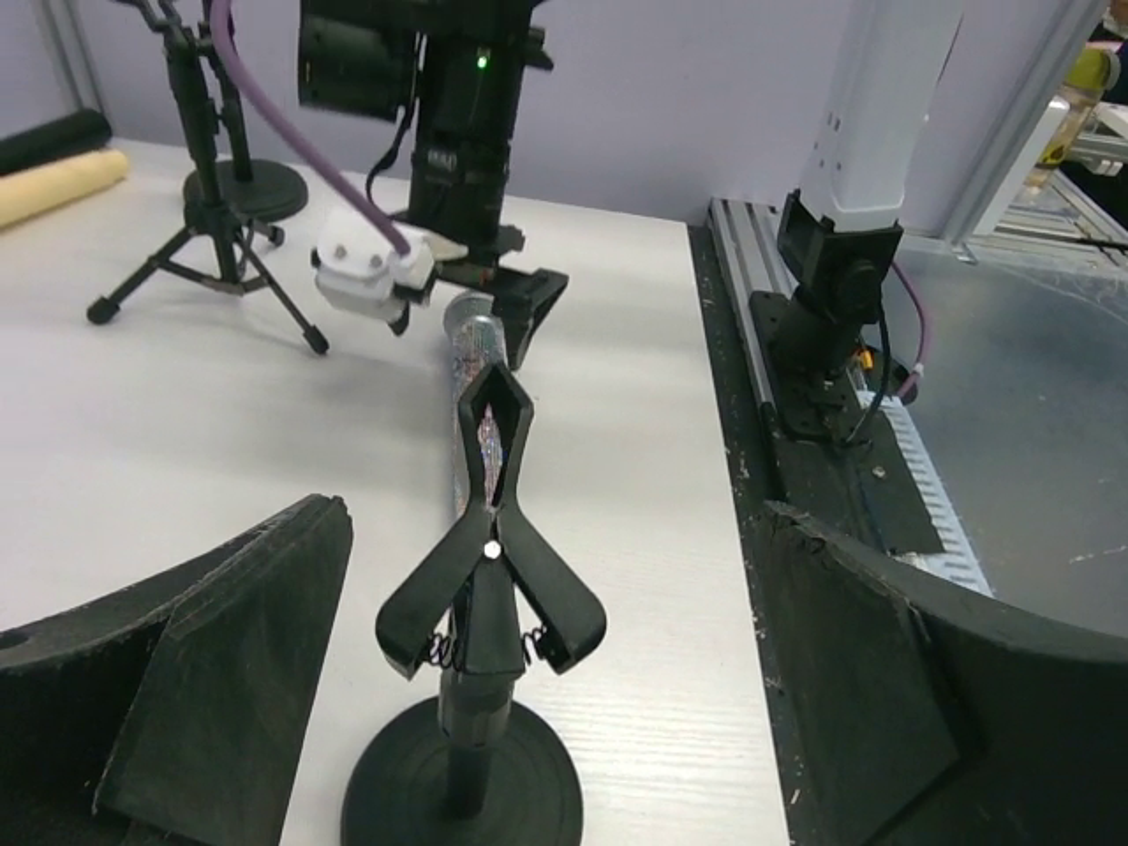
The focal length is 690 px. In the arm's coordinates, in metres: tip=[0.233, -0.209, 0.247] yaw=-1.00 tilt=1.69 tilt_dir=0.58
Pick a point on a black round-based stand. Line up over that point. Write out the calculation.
Black round-based stand: at (397, 788)
Going straight down, the gripper lands at: (543, 558)
Gap right in the picture ≈ -0.050 m
Gap up in the picture ≈ 0.018 m (as if seen from straight overhead; perspective puts the point's pixel below the landing spot)
Picture right, in the arm's axes = (cos(yaw), sin(yaw)) = (cos(-1.00), sin(-1.00)) = (0.540, -0.841)
Picture up, in the arm's axes = (-sin(yaw), cos(yaw)) = (0.841, 0.540)
Move = gap right * picture right + gap up * picture up = -0.050 * (0.540, -0.841) + 0.018 * (0.841, 0.540) = (-0.012, 0.052) m
Target = tip + move = (0.233, -0.209) + (-0.012, 0.052) = (0.221, -0.157) m
Length of the move = sqrt((-0.012)^2 + 0.052^2) = 0.053 m
Lined up already (within 0.02 m)? 0.053 >= 0.02, so no
